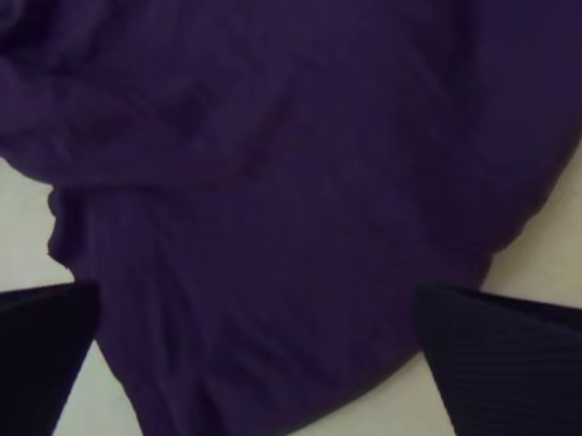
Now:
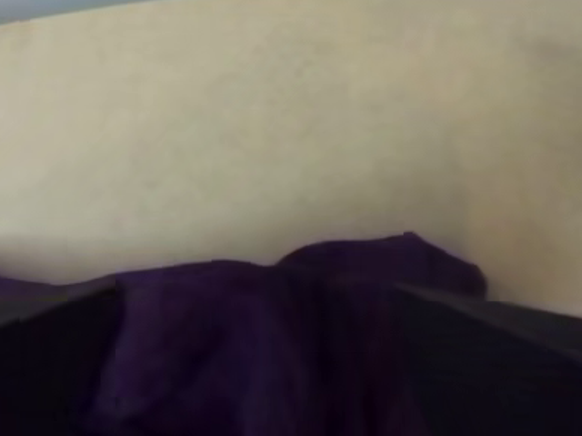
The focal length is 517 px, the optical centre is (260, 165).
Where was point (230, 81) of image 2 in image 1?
out of view
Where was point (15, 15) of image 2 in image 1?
out of view
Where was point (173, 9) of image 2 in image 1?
out of view
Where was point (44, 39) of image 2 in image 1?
out of view
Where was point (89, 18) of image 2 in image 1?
out of view
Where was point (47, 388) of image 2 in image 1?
on the gripper
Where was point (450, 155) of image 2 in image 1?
out of view
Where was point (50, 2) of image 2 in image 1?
out of view
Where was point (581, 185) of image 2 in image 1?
out of view
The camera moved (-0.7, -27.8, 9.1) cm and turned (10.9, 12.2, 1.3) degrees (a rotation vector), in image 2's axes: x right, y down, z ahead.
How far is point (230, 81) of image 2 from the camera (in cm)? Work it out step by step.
In image 1: out of view, so can't triangulate
Depth by eye ≈ 24.1 cm
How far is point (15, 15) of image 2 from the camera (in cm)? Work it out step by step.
In image 1: out of view, so can't triangulate
Depth by eye ≈ 33.5 cm
